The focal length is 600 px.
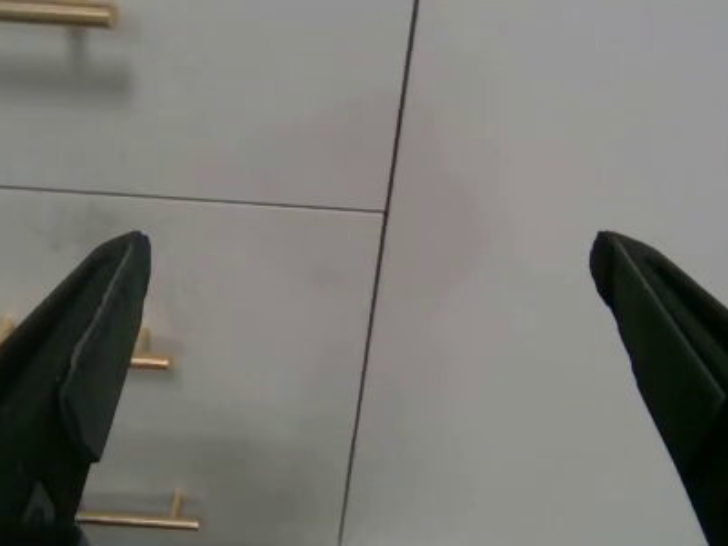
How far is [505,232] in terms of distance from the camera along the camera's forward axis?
36.3 cm

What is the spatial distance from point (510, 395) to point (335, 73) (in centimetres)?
30.5

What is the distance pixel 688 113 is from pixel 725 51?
3.3 cm

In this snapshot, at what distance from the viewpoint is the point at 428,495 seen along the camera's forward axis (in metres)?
0.600

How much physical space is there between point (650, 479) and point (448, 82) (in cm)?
48.6

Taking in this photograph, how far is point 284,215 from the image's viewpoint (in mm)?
346

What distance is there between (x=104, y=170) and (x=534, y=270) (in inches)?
10.52

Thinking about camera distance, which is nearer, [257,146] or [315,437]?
[257,146]

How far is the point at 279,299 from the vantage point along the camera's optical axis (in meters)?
0.394

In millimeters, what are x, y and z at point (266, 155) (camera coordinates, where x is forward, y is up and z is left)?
(318, 64, 54)

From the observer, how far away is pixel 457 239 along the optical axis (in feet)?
1.198

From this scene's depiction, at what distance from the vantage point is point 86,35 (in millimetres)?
269

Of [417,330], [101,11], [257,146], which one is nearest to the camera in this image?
[101,11]

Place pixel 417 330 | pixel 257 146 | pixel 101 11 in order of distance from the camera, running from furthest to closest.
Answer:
pixel 417 330 > pixel 257 146 > pixel 101 11

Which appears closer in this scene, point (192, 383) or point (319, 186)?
point (319, 186)

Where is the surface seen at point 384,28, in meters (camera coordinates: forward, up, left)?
(0.274, 0.114, -0.009)

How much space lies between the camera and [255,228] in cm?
35.2

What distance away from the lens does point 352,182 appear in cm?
33.3

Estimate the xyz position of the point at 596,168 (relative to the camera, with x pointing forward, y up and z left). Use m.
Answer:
(0.333, 0.058, -0.128)

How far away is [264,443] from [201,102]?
1.054ft

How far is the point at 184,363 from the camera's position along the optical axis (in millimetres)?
435

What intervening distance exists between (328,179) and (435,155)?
0.061m

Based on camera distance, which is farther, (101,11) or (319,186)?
(319,186)
